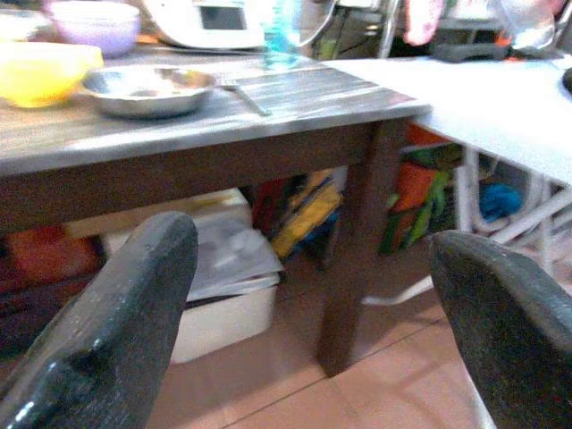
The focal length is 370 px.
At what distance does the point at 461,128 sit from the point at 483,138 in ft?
0.12

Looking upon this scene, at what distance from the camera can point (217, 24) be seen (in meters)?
0.75

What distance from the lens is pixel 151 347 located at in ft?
0.23

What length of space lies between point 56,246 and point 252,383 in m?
0.59

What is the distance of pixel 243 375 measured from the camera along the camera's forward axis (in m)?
0.93

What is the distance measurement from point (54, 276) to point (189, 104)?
2.474ft

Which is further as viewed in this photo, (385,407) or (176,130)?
(385,407)

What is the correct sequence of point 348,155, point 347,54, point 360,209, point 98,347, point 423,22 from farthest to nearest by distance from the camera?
point 347,54 > point 423,22 > point 360,209 > point 348,155 > point 98,347

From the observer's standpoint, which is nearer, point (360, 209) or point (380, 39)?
point (360, 209)

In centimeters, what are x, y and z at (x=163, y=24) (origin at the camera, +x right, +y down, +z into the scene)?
(-24.8, -37.4, 70.7)

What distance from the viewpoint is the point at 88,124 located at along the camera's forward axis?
392 millimetres

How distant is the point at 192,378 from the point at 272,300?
278mm

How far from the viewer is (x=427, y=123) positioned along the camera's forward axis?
57.3cm

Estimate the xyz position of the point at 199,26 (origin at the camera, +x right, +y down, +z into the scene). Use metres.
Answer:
(-0.183, -0.385, 0.735)

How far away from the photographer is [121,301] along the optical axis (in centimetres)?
6.2

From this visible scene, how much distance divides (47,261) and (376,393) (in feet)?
2.89

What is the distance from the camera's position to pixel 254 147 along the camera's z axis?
1.487ft

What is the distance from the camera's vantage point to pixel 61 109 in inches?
16.64

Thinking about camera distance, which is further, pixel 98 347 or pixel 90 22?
pixel 90 22

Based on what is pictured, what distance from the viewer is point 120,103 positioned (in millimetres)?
384

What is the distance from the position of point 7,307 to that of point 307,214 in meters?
0.77

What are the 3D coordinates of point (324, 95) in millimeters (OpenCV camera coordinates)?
(54, -180, 546)

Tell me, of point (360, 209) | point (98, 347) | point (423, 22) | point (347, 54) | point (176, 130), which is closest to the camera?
point (98, 347)
